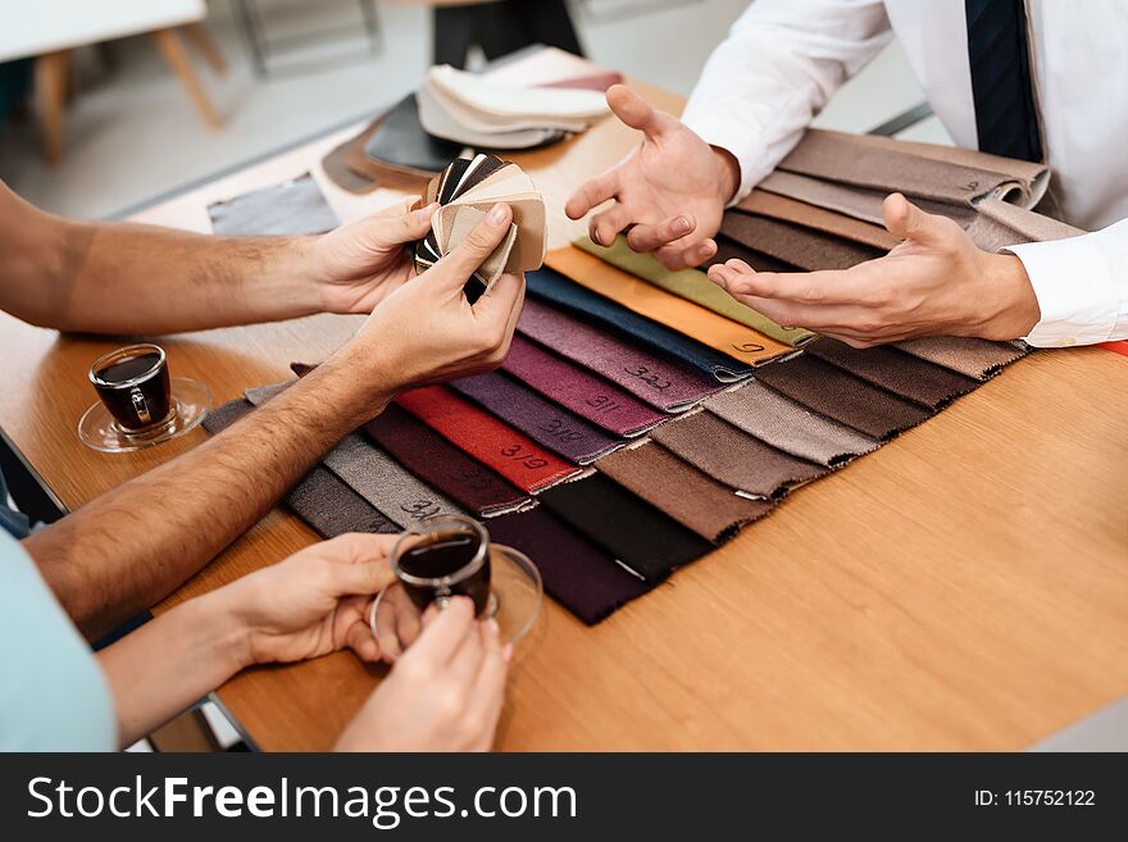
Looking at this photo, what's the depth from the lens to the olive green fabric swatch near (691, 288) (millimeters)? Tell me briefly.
Estimated at 1220 mm.
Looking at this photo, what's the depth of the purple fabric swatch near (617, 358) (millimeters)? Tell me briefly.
Estimated at 1161 mm.
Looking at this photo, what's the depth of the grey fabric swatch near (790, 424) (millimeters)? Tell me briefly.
Estimated at 1084 mm.
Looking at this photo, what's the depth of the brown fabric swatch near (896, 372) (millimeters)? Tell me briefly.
Estimated at 1126 mm.
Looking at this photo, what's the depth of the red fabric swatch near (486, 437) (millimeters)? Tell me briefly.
Estimated at 1113 mm.
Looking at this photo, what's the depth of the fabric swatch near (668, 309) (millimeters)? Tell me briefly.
Estimated at 1203 mm.
